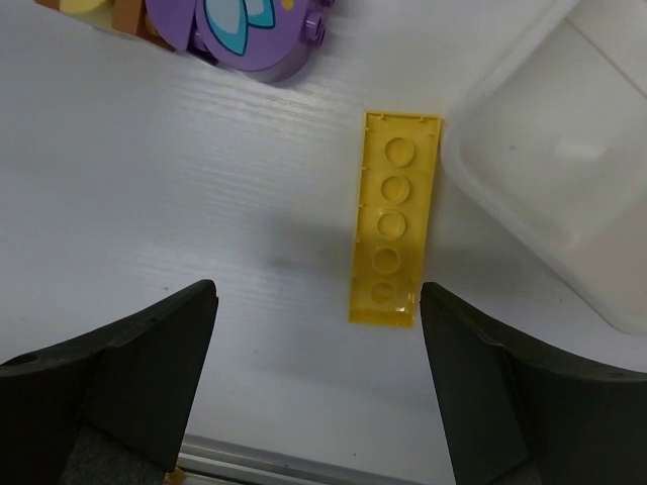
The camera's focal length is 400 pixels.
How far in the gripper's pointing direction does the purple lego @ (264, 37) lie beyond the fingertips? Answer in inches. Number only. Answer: 2.4
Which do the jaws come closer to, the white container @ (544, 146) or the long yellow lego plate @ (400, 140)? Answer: long yellow lego plate
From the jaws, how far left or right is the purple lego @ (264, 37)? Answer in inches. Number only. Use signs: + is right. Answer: -0.7
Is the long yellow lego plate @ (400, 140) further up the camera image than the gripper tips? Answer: yes
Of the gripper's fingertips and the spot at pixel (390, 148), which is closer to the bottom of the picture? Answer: the gripper's fingertips
